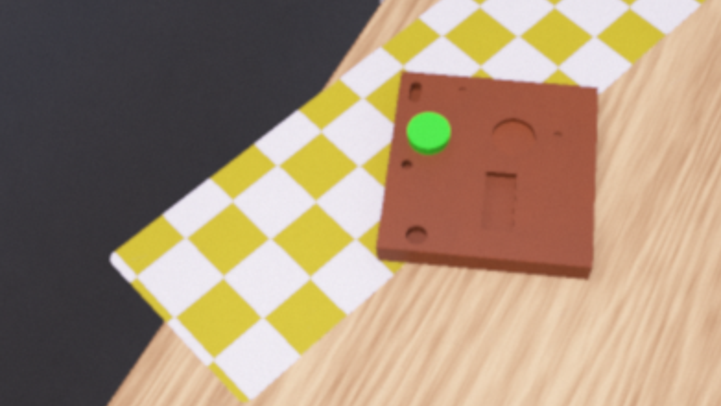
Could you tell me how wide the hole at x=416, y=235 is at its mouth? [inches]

0.8 inches.

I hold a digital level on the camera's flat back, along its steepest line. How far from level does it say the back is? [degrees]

30 deg.

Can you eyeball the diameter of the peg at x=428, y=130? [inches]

1.6 inches.

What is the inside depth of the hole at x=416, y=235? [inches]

0.5 inches.

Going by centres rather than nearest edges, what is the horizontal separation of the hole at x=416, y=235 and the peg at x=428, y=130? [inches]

4.2 inches.

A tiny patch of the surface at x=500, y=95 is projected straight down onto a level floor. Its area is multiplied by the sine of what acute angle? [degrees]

90 deg.

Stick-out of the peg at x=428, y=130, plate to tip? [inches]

0.5 inches.

